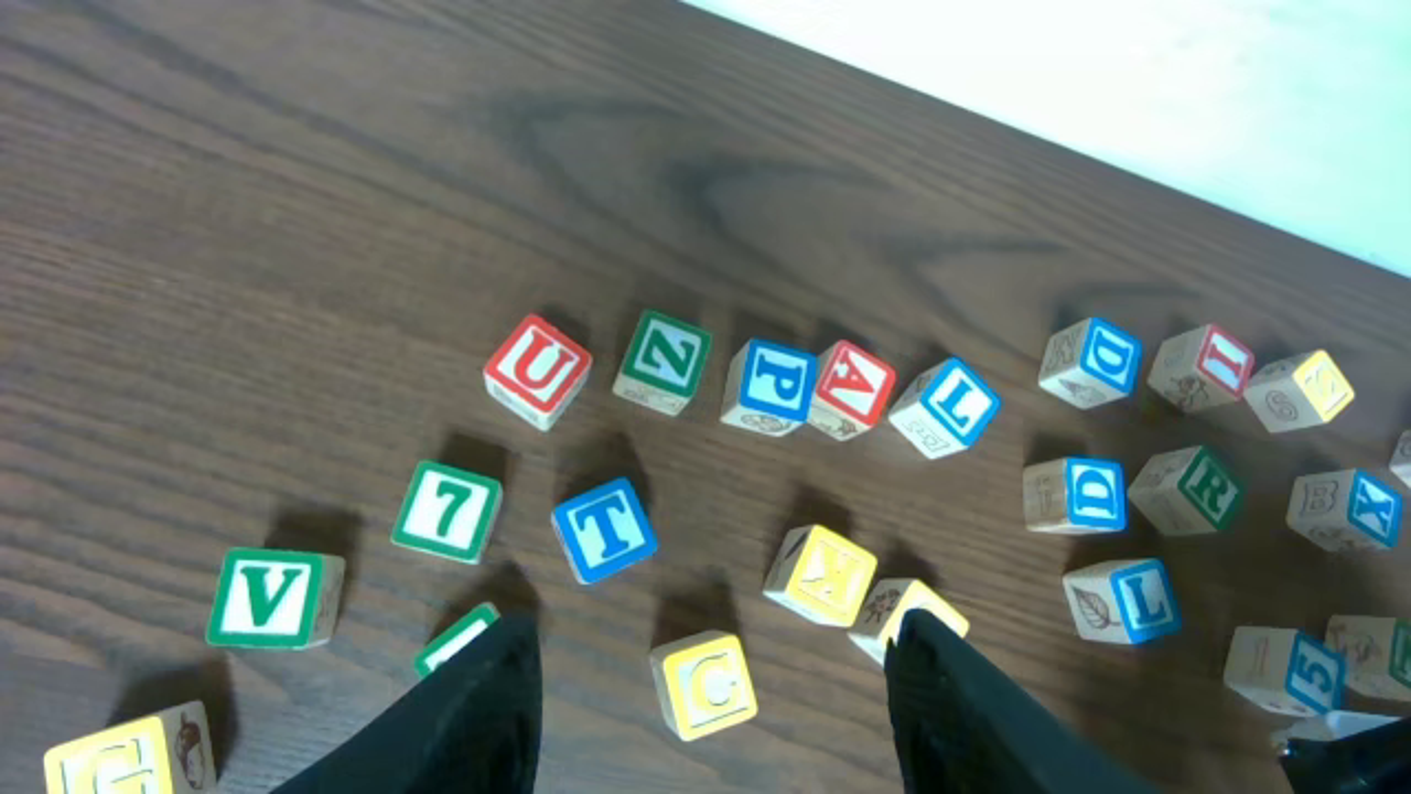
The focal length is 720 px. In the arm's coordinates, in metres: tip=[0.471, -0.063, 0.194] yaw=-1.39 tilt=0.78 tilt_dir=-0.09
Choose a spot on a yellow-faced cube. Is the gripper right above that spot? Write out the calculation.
Yellow-faced cube: at (697, 662)
Spot straight below the gripper: (573, 621)
Error right in the picture ≈ 0.042 m
Error up in the picture ≈ -0.014 m
Picture right, in the arm's axes = (cos(yaw), sin(yaw)) = (cos(-1.39), sin(-1.39)) = (0.180, -0.984)
Picture up, in the arm's axes = (-sin(yaw), cos(yaw)) = (0.984, 0.180)
Move = error right · picture right + error up · picture up = 0.042 · (0.180, -0.984) + (-0.014) · (0.984, 0.180) = (-0.006, -0.044) m
Target = tip + move = (0.471, -0.063) + (-0.006, -0.044) = (0.465, -0.107) m
Distance to move = √((-0.006)² + (-0.044)²) = 0.044 m
Lined up (within 0.02 m)? 0.044 ≥ 0.02, so no
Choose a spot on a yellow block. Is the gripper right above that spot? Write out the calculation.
Yellow block: at (115, 762)
Spot straight below the gripper: (573, 621)
Error right in the picture ≈ -0.134 m
Error up in the picture ≈ -0.042 m
Picture right, in the arm's axes = (cos(yaw), sin(yaw)) = (cos(-1.39), sin(-1.39)) = (0.180, -0.984)
Picture up, in the arm's axes = (-sin(yaw), cos(yaw)) = (0.984, 0.180)
Move = error right · picture right + error up · picture up = -0.134 · (0.180, -0.984) + (-0.042) · (0.984, 0.180) = (-0.065, 0.124) m
Target = tip + move = (0.471, -0.063) + (-0.065, 0.124) = (0.406, 0.061) m
Distance to move = √((-0.065)² + 0.124²) = 0.140 m
Lined up (within 0.02 m)? 0.140 ≥ 0.02, so no
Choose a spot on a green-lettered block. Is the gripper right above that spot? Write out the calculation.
Green-lettered block: at (444, 528)
Spot straight below the gripper: (573, 621)
Error right in the picture ≈ -0.049 m
Error up in the picture ≈ 0.030 m
Picture right, in the arm's axes = (cos(yaw), sin(yaw)) = (cos(-1.39), sin(-1.39)) = (0.180, -0.984)
Picture up, in the arm's axes = (-sin(yaw), cos(yaw)) = (0.984, 0.180)
Move = error right · picture right + error up · picture up = -0.049 · (0.180, -0.984) + 0.030 · (0.984, 0.180) = (0.021, 0.054) m
Target = tip + move = (0.471, -0.063) + (0.021, 0.054) = (0.492, -0.009) m
Distance to move = √(0.021² + 0.054²) = 0.058 m
Lined up (within 0.02 m)? 0.058 ≥ 0.02, so no
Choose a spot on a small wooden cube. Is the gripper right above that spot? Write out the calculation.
Small wooden cube: at (1286, 671)
Spot straight below the gripper: (573, 621)
Error right in the picture ≈ 0.313 m
Error up in the picture ≈ -0.019 m
Picture right, in the arm's axes = (cos(yaw), sin(yaw)) = (cos(-1.39), sin(-1.39)) = (0.180, -0.984)
Picture up, in the arm's axes = (-sin(yaw), cos(yaw)) = (0.984, 0.180)
Move = error right · picture right + error up · picture up = 0.313 · (0.180, -0.984) + (-0.019) · (0.984, 0.180) = (0.038, -0.311) m
Target = tip + move = (0.471, -0.063) + (0.038, -0.311) = (0.509, -0.374) m
Distance to move = √(0.038² + (-0.311)²) = 0.313 m
Lined up (within 0.02 m)? 0.313 ≥ 0.02, so no
